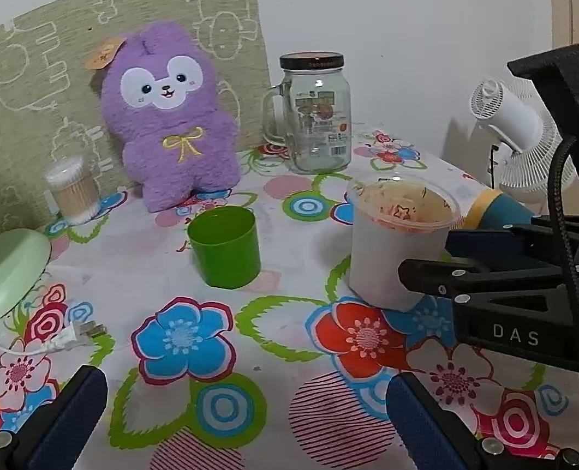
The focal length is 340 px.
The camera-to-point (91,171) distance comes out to 0.386 metres.
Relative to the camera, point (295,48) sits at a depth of 0.452 metres.
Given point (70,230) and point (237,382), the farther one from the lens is point (70,230).
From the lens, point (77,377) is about 0.084 metres away.
